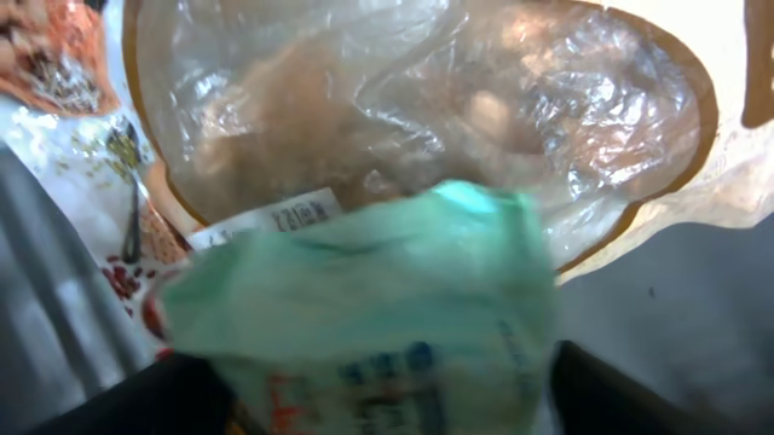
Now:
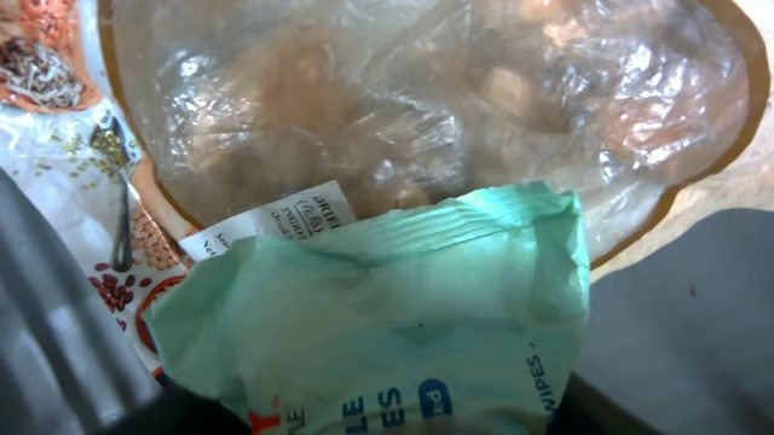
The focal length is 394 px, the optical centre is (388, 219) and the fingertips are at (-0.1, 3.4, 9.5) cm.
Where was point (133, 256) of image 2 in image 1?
[141, 250]
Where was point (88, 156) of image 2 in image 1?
[103, 157]
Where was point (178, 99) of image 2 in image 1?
[192, 113]
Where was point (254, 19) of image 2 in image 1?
[264, 46]
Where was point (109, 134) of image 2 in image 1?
[125, 138]
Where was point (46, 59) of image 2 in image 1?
[69, 68]
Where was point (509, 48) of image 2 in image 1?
[489, 79]
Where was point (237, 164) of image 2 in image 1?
[241, 170]
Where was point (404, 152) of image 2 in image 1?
[392, 166]
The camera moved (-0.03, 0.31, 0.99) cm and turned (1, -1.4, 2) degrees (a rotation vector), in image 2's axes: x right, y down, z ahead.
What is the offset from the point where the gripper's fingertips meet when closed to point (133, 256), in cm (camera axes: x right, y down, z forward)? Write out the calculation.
In image 1: (141, 250)
Lens distortion: small
Without the rotation = (141, 250) rotated by (-1, 1.4, -2) degrees = (155, 265)
Disparity in x = 155 − 133 = 22 px
Pixels from centre = 155 − 388 = -233 px
Depth = (focal length × move right − pixels from centre × move ahead) ÷ disparity = (394 × (-0.03) − (-233) × 0.99) ÷ 22 = (-11.82 − (-230.67)) ÷ 22 = 218.85 ÷ 22 = 9.9 cm
Right of the camera = (x − centre x) × depth ÷ focal length = (133 − 388) × 9.9 ÷ 394 = -6.4 cm
Down from the camera = (y − centre y) × depth ÷ focal length = (256 − 219) × 9.9 ÷ 394 = 0.9 cm
Offset = (right, down, depth) − fingertips = (-6.4, 0.9, 9.9) − (-0.1, 3.4, 9.5) = (-6.3, -2.5, 0.4) cm
Between the fingers? no
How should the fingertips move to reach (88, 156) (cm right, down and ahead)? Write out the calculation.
In image 1: (103, 157)
Lens distortion: small
Without the rotation = (103, 157) rotated by (-1, 1.4, -2) degrees = (116, 175)
Disparity in x = 116 − 88 = 28 px
Pixels from centre = 116 − 388 = -272 px
Depth = (focal length × move right − pixels from centre × move ahead) ÷ disparity = (394 × (-0.03) − (-272) × 0.99) ÷ 28 = (-11.82 − (-269.28)) ÷ 28 = 257.46 ÷ 28 = 9.2 cm
Right of the camera = (x − centre x) × depth ÷ focal length = (88 − 388) × 9.2 ÷ 394 = -7.0 cm
Down from the camera = (y − centre y) × depth ÷ focal length = (156 − 219) × 9.2 ÷ 394 = -1.5 cm
Offset = (right, down, depth) − fingertips = (-7.0, -1.5, 9.2) − (-0.1, 3.4, 9.5) = (-6.9, -4.9, -0.3) cm
Between the fingers? no
